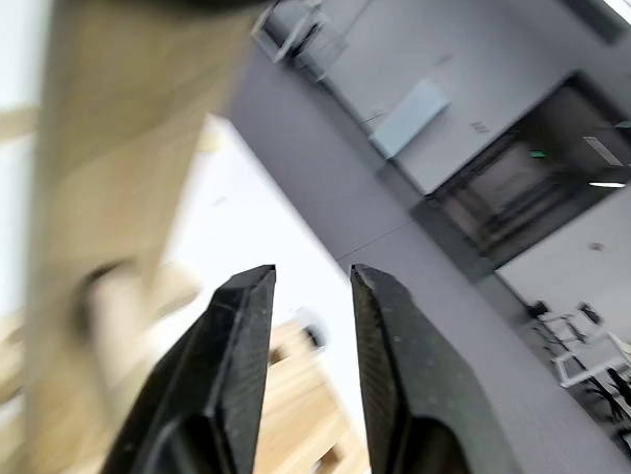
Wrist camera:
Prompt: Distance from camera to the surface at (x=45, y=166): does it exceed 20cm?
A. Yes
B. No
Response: B

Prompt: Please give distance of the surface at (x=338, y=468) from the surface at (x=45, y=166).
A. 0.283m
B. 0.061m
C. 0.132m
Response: A

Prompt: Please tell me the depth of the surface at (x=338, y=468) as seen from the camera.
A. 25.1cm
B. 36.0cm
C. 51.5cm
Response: A

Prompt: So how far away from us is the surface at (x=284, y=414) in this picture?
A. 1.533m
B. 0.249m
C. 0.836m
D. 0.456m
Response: B

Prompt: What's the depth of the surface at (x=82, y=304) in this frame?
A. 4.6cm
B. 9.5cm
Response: B

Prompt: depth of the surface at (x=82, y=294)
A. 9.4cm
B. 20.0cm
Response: A

